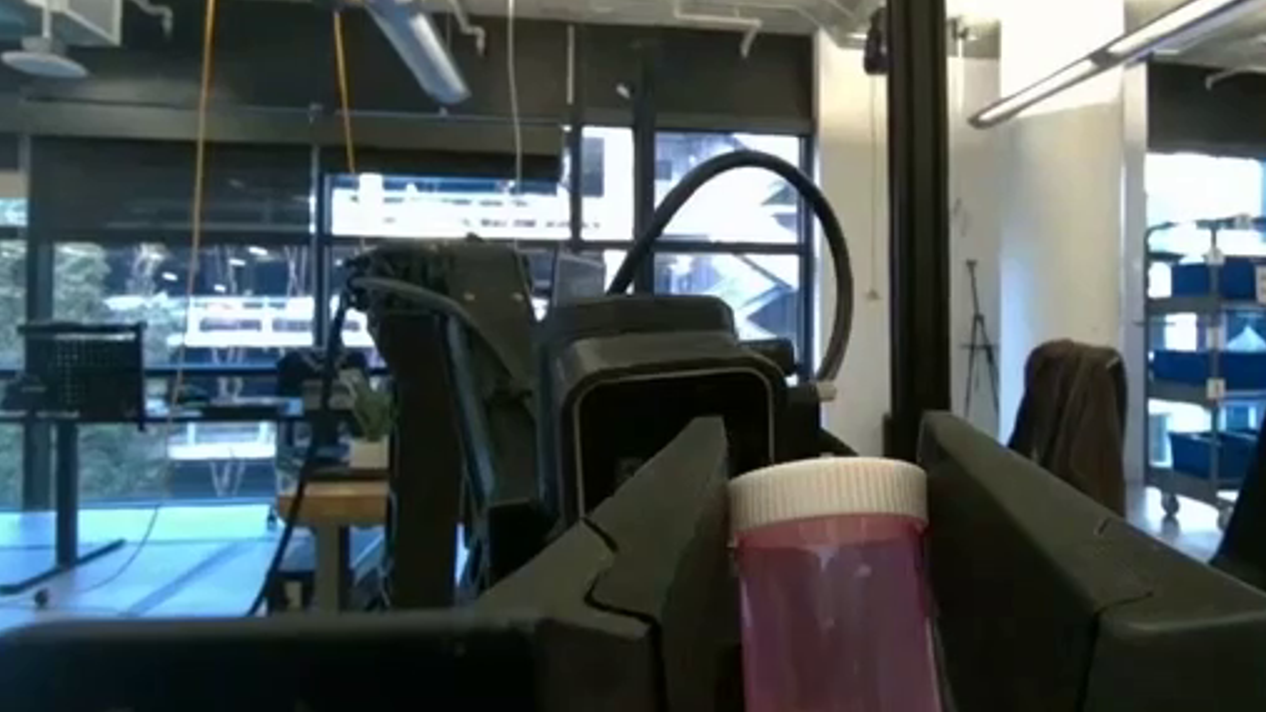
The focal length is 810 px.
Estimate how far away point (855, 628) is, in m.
0.091
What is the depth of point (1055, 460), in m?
2.343
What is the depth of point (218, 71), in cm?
410.3
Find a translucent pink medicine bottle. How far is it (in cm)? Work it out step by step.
Pixel: (830, 510)
Edge pixels: (743, 617), (924, 604)
Span in pixels = sqrt((924 - 743)**2 + (617 - 604)**2) = 181 px
Real span ~ 2.1 cm
Depth = focal length * real span / span in pixels = 810 * 2.1 / 181 = 9.4 cm
